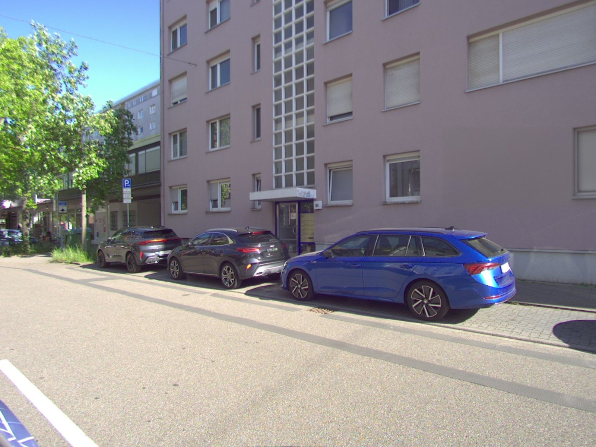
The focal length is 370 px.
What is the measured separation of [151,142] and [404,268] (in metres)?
22.4

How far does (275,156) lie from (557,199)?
9388mm

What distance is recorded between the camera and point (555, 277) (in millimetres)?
8597

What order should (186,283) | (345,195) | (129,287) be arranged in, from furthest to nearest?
(345,195), (186,283), (129,287)

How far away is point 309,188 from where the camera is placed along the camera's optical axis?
13.2m

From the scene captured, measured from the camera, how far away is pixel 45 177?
17.8 m

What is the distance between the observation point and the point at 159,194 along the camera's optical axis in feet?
77.1

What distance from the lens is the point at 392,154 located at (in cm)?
1132

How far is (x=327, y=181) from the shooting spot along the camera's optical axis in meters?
12.9

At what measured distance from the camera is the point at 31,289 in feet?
31.6

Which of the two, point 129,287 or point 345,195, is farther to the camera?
point 345,195

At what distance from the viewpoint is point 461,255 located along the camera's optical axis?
585 centimetres

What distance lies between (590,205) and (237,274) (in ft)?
26.4

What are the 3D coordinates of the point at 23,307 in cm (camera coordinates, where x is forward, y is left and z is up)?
(718, 538, -159)

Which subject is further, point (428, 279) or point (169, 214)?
point (169, 214)

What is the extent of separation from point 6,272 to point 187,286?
8.91 m

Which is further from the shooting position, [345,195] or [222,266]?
[345,195]

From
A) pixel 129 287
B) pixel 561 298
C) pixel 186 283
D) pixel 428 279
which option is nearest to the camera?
pixel 428 279

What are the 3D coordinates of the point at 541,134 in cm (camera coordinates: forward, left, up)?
(890, -575, 204)

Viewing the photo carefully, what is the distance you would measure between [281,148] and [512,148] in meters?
7.96

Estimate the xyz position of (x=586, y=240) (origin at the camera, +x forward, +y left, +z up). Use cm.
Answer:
(821, -627, -36)

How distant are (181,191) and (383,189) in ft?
38.4

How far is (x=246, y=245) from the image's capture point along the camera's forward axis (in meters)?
9.38
